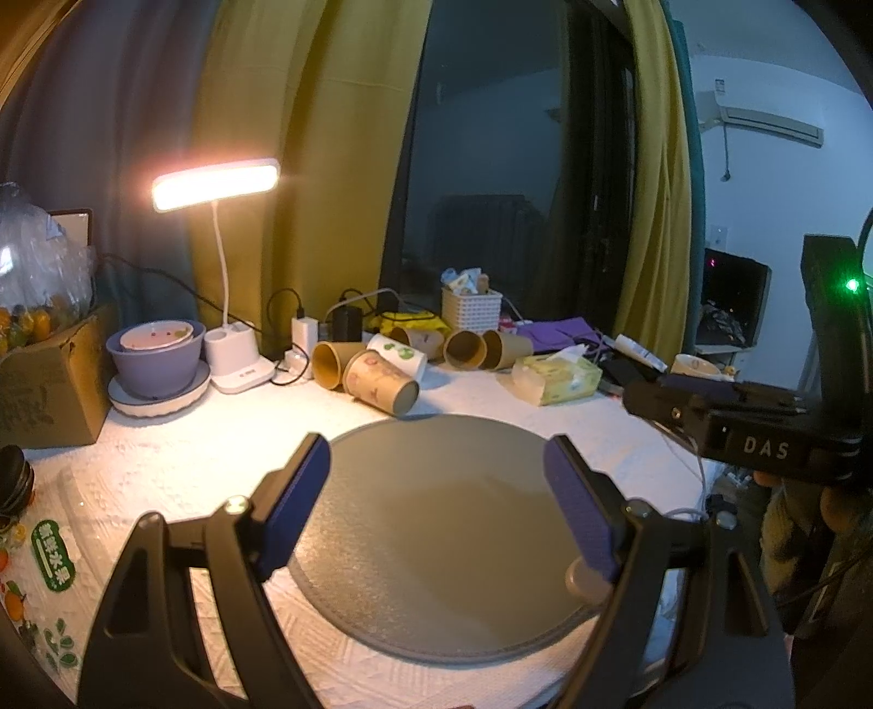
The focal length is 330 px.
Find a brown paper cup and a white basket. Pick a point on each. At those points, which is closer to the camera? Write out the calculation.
Brown paper cup: pixel (371, 377), depth ~ 41.7 cm
White basket: pixel (477, 313), depth ~ 64.6 cm
Comparison: 41.7 < 64.6
Closer to the camera: brown paper cup
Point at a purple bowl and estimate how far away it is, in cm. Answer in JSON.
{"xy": [150, 372], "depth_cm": 31.1}
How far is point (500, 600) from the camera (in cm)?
18.6
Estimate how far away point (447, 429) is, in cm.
40.0
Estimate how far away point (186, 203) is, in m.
0.266
